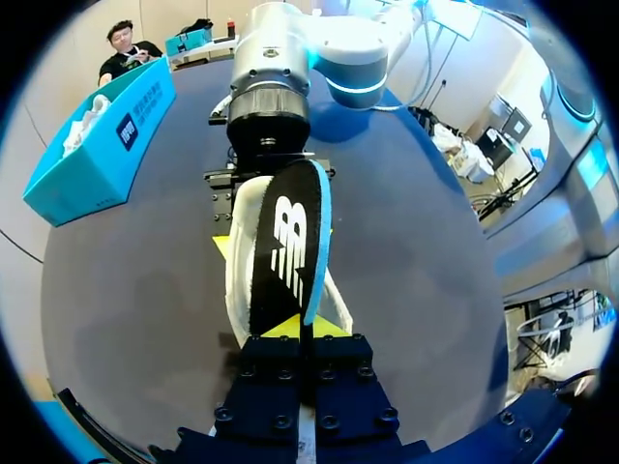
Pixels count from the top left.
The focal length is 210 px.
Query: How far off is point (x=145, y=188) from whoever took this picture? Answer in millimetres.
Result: I'd say 251 mm.
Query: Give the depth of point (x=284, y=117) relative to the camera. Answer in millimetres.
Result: That's 127 mm.
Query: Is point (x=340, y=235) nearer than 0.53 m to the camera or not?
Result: Yes.
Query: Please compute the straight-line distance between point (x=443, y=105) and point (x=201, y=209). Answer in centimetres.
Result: I get 265.5 cm.
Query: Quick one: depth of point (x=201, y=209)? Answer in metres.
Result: I'd estimate 0.248 m.
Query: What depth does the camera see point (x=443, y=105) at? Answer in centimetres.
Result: Estimated at 161.8 cm.
